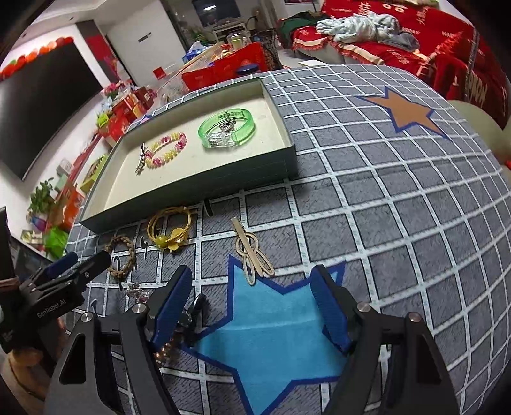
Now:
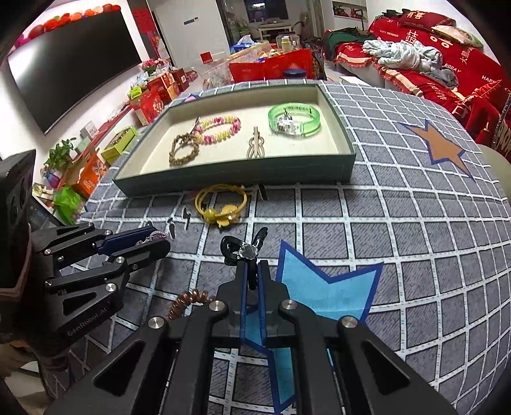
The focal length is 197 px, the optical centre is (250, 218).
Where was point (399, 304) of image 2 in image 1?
[371, 303]
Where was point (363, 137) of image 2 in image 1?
[313, 121]
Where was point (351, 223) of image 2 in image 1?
[303, 223]
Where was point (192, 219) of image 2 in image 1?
[149, 248]
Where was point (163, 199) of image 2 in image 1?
[124, 231]
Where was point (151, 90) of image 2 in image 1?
[117, 114]
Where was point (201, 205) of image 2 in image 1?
[154, 232]
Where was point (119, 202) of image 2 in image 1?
[91, 241]
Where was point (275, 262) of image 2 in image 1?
[225, 280]
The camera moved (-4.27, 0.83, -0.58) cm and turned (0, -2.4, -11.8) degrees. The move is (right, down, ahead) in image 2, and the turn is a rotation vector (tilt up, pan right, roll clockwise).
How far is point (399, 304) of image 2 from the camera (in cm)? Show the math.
In image 1: (371, 303)
Lens distortion: too large to triangulate
Depth: about 10.9 cm
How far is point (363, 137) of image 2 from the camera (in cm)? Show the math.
In image 1: (313, 121)
Lens distortion: too large to triangulate
Depth: about 21.9 cm
